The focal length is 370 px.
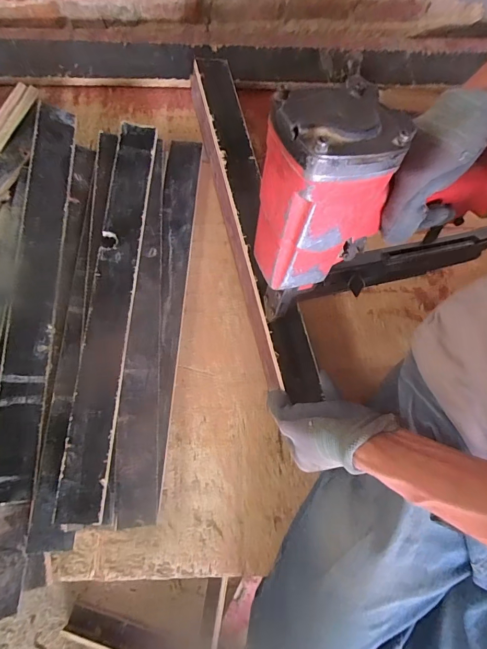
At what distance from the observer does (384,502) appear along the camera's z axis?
1.181 feet

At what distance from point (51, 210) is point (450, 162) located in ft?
1.49

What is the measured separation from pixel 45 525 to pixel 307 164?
17.18 inches

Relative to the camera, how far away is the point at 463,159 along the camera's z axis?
0.27 meters

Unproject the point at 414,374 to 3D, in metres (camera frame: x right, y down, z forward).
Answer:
(0.181, 0.053, 0.389)

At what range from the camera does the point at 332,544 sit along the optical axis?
14.76 inches

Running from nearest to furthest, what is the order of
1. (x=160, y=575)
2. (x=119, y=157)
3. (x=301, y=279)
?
(x=301, y=279) → (x=160, y=575) → (x=119, y=157)

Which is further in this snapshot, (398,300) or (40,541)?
(398,300)

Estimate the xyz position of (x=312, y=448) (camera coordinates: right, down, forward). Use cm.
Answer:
(6.7, 11.9, 35.4)

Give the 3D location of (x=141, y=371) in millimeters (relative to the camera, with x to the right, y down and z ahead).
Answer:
(-124, 57, 448)

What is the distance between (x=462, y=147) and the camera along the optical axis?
0.882 ft

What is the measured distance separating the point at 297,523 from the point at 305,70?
0.66 metres

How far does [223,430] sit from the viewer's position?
0.47 m

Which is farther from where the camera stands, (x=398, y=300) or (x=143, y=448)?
(x=398, y=300)

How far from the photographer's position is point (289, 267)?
30.5 cm

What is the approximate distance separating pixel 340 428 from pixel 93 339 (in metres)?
0.29

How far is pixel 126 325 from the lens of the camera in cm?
44.8

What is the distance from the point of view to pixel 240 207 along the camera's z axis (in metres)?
0.47

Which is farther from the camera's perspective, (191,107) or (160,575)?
(191,107)

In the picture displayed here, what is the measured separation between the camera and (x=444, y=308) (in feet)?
1.25

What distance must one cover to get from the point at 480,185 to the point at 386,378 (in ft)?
0.82

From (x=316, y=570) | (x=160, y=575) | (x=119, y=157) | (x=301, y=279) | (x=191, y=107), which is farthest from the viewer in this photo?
(x=191, y=107)

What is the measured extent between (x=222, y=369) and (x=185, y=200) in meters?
0.23
